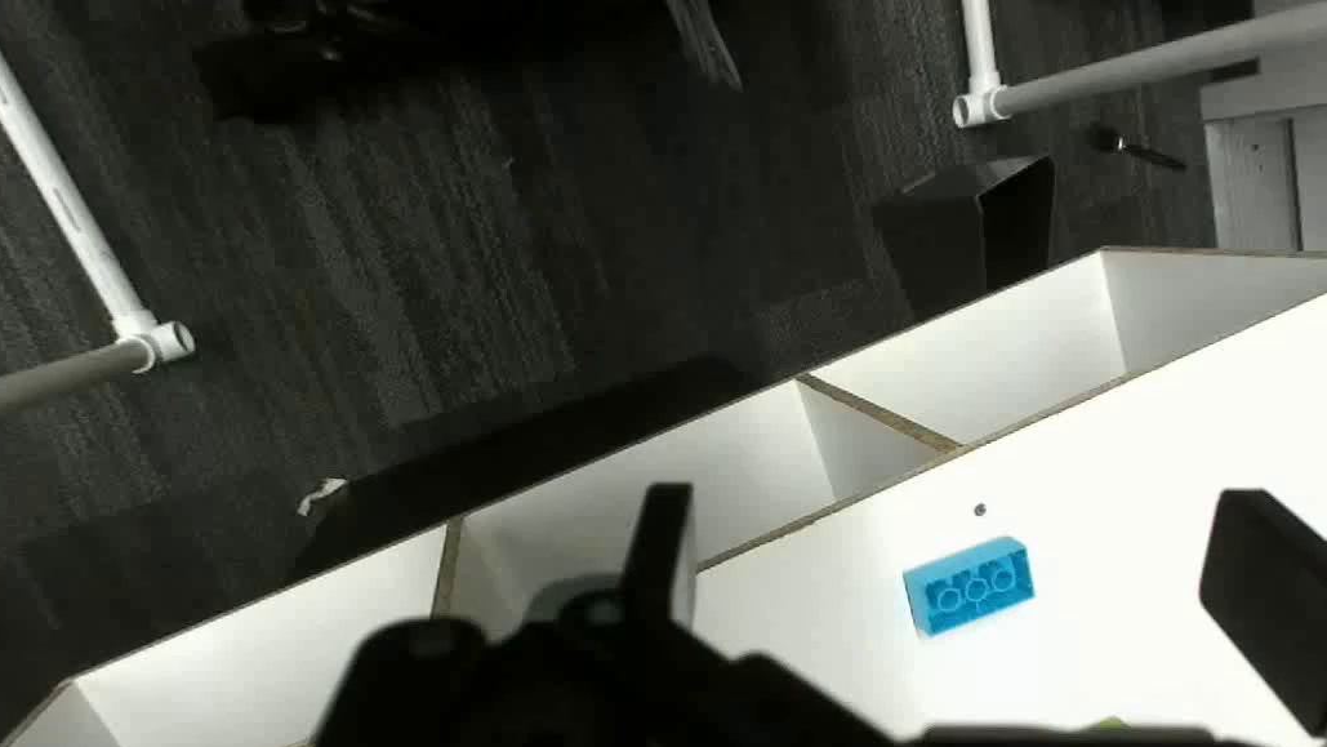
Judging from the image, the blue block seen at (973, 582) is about 0.070 m long.
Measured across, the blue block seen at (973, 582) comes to 0.037 m.
